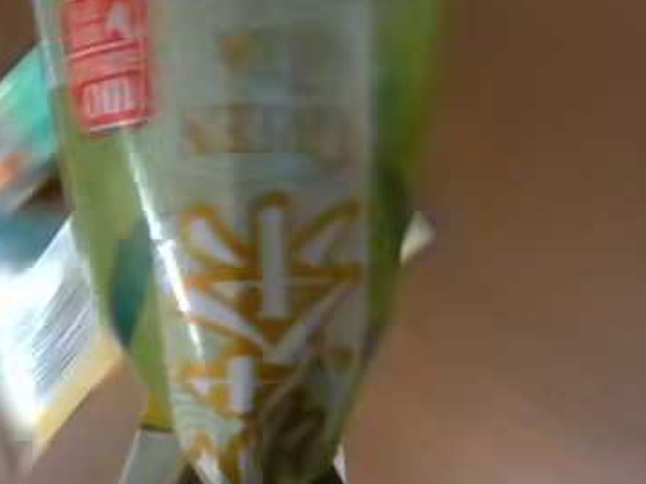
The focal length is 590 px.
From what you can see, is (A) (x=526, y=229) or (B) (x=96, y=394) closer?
(A) (x=526, y=229)

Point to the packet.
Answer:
[263, 193]

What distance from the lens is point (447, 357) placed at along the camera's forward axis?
0.274m

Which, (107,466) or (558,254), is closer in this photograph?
(558,254)

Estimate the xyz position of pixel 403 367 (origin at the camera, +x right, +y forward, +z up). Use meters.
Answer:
(0.036, 0.276, -0.058)

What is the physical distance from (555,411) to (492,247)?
7.6 centimetres

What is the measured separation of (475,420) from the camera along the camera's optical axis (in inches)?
10.65

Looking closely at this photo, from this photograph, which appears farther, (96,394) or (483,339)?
(96,394)

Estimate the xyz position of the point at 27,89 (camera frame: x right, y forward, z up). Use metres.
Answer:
(-0.150, 0.281, 0.078)

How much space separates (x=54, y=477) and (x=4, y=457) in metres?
0.034

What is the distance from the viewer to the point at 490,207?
27.4cm

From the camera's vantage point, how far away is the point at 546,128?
27.1 cm

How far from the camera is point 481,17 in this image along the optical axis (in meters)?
0.277

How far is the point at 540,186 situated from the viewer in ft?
0.887

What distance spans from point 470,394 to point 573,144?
0.393 feet

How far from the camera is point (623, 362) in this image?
26.2 cm

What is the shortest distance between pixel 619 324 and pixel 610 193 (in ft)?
0.185

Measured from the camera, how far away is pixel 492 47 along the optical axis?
27.6 centimetres
